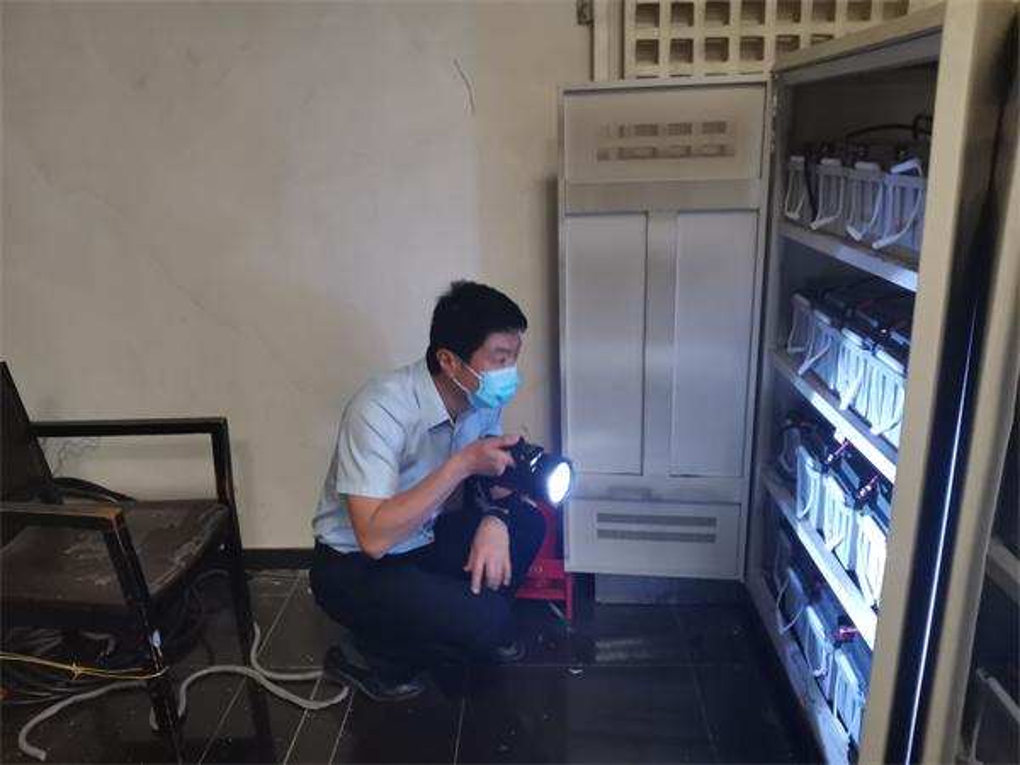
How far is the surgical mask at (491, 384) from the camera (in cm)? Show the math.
Edges: (463, 389), (516, 389)
True size ≈ 11.3 cm
Size in the image = 516 - 463 = 53 px
Focal length ≈ 770 px
Depth = focal length × true size / size in the image = 770 × 11.3 / 53 = 164.2 cm
